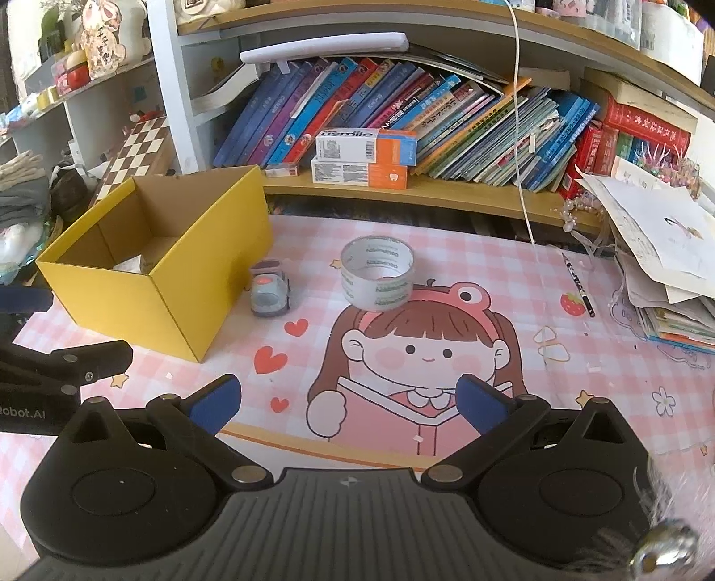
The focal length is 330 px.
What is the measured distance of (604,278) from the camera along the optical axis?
0.379 metres

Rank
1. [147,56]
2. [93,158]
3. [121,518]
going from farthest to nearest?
1. [93,158]
2. [147,56]
3. [121,518]

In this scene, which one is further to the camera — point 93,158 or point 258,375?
point 93,158

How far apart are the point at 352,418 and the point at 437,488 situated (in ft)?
0.752

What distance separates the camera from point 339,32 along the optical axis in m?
0.504

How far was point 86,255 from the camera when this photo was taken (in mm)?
359

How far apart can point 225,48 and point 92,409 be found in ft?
2.351

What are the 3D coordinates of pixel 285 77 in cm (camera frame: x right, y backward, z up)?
(-9.7, -44.0, 35.1)

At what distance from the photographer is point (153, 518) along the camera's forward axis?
0.039m

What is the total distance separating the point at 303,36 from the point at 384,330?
2.007 ft

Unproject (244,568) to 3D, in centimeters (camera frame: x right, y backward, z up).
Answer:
(-1.4, -3.3, -3.7)

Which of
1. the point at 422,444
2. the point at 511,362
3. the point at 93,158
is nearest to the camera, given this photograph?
the point at 422,444

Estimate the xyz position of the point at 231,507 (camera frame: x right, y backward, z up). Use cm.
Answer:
(-1.9, -4.6, -3.5)

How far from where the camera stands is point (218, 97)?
0.432 metres

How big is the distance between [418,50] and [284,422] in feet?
1.746

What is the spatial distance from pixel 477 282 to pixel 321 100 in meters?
0.356

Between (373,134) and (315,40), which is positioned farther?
(373,134)

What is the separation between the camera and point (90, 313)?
0.313 metres

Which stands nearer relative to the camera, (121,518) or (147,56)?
(121,518)

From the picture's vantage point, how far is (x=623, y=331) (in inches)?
12.17

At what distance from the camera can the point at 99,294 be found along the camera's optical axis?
0.273 meters

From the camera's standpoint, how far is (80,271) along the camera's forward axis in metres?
0.255

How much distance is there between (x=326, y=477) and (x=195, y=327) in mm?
286
